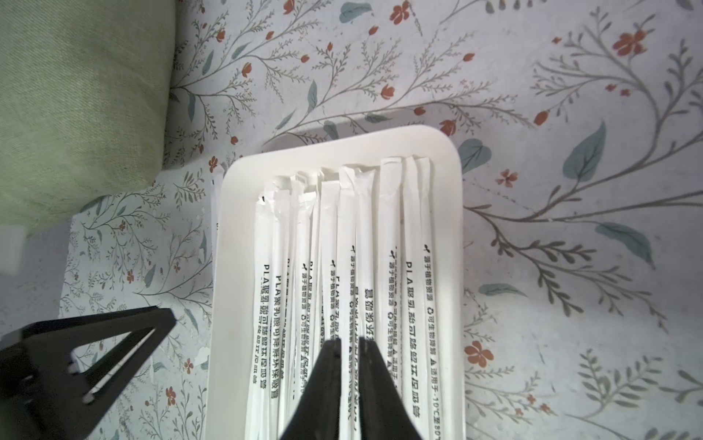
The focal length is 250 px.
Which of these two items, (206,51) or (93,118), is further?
(206,51)

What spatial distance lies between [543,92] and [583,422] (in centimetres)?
17.2

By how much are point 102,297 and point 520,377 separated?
0.530 metres

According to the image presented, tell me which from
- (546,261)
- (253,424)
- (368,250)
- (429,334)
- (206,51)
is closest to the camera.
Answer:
(546,261)

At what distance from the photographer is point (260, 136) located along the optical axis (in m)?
0.255

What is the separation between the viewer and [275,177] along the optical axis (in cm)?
21.5

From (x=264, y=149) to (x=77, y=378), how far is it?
0.652 feet

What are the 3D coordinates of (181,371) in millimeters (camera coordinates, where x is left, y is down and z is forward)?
(187, 163, 275)

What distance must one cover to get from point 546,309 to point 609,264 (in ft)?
0.122

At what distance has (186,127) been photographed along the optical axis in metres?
0.316

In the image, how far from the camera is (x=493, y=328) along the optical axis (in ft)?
0.489

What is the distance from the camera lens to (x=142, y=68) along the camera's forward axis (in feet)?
0.830

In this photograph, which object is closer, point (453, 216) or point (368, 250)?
point (453, 216)

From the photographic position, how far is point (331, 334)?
190mm

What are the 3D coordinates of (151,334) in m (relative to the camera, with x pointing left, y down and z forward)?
(0.143, 0.080, 0.178)

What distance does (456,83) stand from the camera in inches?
6.78

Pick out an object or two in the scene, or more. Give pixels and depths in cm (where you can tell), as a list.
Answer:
- straws (389,228): 17.8 cm
- box (342,147)

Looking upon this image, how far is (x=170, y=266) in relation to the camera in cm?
30.5
